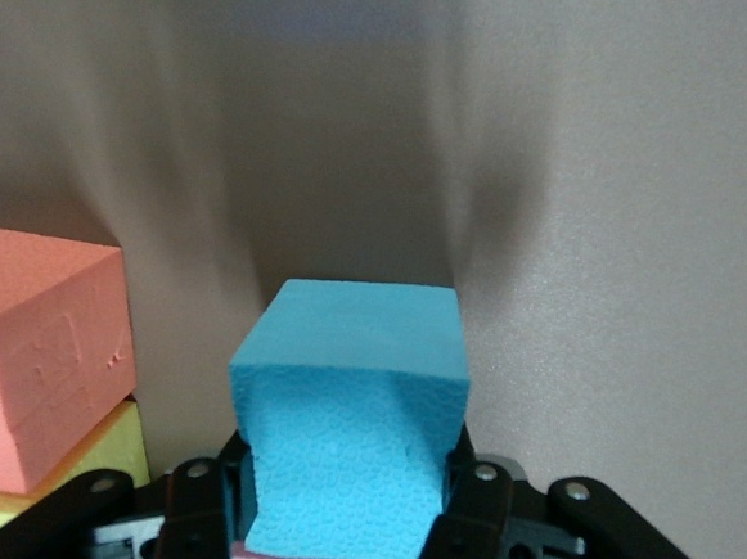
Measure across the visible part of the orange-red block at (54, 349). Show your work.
Physical size ≈ 7.9 cm
Edges: (54, 238), (54, 467)
Size in the image = 467 - 238 = 229 px
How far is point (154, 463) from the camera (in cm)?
22.0
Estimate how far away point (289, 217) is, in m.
0.17
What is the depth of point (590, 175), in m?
0.15
